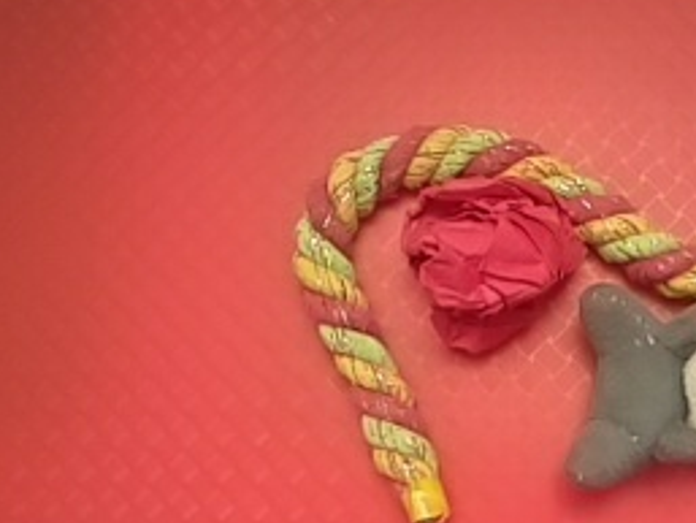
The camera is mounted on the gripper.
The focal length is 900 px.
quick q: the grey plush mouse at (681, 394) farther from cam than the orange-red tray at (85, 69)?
Nope
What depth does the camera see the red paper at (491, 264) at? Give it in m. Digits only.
0.259
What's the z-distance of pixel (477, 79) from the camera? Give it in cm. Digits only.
30.7
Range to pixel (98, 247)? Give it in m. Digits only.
0.317
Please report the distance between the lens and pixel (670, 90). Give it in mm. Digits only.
295
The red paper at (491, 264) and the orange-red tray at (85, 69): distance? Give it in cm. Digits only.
16.2
